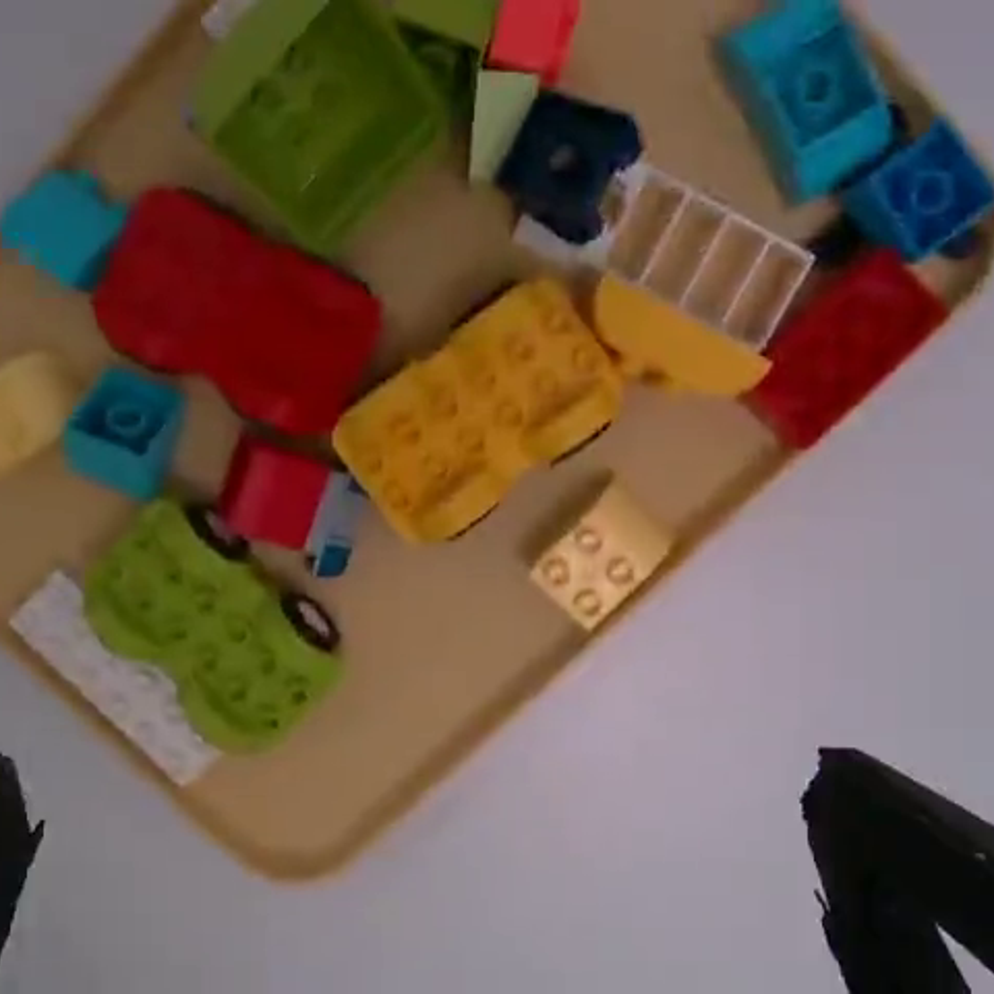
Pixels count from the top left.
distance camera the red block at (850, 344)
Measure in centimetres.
27.5 centimetres

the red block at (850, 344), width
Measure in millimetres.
38 millimetres

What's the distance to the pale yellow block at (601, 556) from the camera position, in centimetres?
29.2 centimetres

